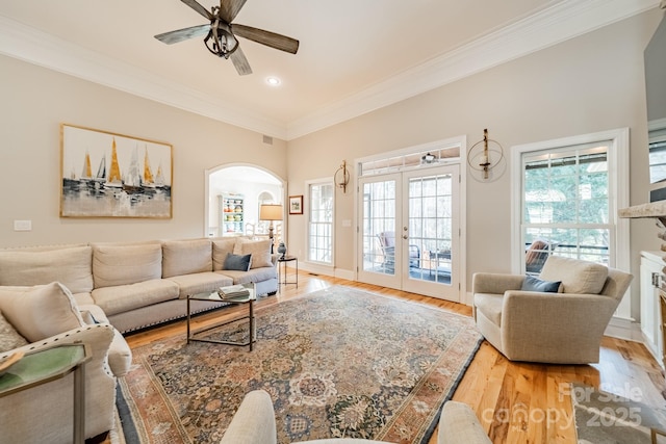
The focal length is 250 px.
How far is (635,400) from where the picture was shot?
5.42 feet

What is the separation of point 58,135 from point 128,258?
1.99 m

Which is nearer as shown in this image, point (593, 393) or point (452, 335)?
point (593, 393)

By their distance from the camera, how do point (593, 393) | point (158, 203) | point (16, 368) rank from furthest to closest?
point (158, 203) > point (593, 393) > point (16, 368)

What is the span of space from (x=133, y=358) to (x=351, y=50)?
420 centimetres

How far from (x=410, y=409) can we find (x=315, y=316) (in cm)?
159

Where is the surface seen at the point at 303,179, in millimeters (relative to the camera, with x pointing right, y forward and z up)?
(-685, 5699, 985)

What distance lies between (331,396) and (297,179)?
15.7 feet

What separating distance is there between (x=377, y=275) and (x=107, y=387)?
3.73m

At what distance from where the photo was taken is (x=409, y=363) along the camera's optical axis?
2.06 meters

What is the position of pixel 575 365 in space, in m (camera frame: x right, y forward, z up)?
(2.00, 2.03, -1.18)

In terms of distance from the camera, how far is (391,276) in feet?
14.0

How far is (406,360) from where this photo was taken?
2104mm

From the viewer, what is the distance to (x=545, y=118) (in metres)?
2.86

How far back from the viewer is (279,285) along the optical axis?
4480 millimetres

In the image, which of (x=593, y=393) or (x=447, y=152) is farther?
(x=447, y=152)

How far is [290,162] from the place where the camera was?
5957 millimetres

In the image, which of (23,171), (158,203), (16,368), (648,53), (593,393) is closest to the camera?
(16,368)

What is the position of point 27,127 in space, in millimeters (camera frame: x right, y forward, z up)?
(-3771, 3047, 1169)

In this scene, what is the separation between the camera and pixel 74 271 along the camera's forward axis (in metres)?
2.57

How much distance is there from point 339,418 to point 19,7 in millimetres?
5083

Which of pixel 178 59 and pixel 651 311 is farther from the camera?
pixel 178 59

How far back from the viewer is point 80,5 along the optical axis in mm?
2654
